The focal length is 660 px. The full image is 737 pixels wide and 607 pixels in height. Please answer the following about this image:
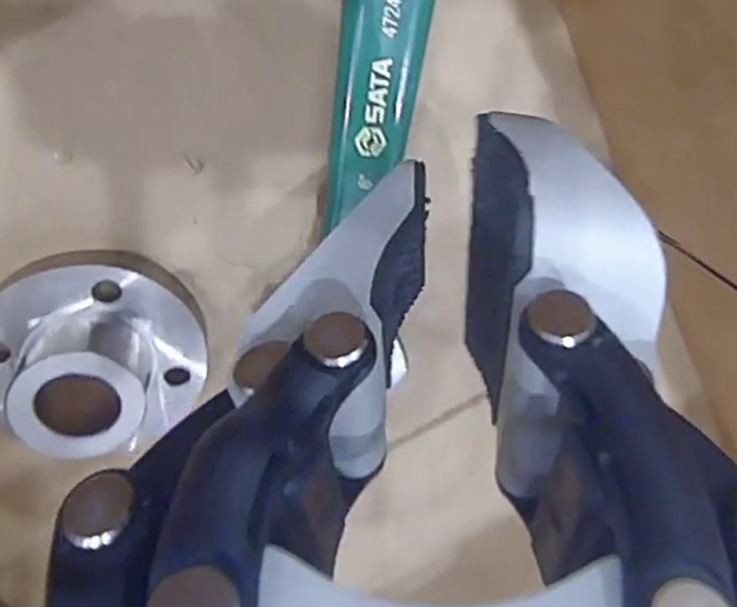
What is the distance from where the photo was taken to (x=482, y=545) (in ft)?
0.947

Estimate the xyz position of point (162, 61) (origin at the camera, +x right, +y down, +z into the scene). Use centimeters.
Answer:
(-5.8, -6.5, 18.1)

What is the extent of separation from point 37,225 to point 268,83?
0.248 ft

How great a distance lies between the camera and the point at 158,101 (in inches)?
7.31

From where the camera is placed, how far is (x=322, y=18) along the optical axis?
0.182 m

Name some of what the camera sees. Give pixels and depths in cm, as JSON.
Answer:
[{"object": "flange", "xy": [82, 364], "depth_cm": 19.4}, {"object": "wrench", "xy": [391, 20], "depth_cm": 17.0}]

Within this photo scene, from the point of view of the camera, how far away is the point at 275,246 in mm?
214

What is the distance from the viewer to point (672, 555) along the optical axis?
6.5 centimetres

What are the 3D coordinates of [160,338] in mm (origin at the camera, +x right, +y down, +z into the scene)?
(-62, 10, 210)

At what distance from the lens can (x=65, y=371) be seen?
7.67 inches

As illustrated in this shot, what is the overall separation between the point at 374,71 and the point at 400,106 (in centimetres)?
1.3

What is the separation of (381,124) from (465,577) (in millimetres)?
196

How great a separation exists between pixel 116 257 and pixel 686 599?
0.180 metres

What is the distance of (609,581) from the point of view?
6.7 centimetres

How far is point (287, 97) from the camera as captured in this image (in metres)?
0.192
